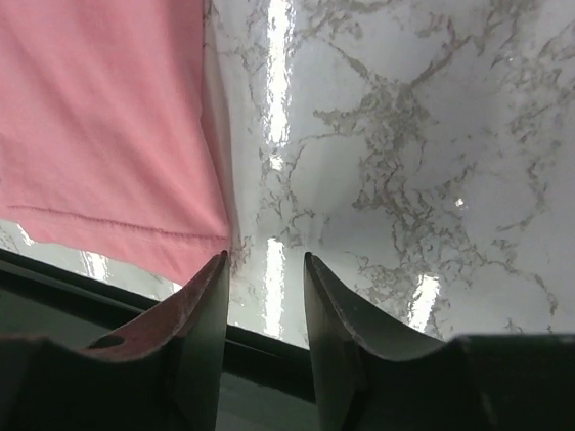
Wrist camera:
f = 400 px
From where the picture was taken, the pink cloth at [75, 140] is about 17 cm away.
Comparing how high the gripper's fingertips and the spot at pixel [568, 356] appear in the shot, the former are higher.
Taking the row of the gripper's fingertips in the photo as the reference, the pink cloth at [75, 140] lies above it.
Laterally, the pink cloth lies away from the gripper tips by 8 cm to the left.
